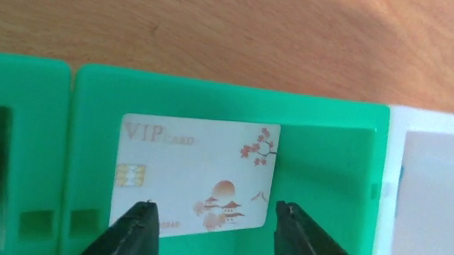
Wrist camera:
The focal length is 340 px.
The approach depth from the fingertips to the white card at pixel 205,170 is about 0.05m.
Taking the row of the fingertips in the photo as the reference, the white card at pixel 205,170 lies above it.
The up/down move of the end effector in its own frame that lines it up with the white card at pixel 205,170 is 0.02m down.
